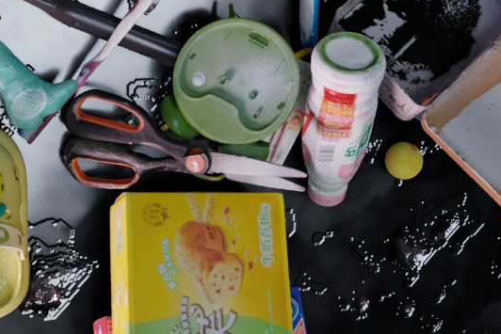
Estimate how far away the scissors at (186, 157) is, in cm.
77.9
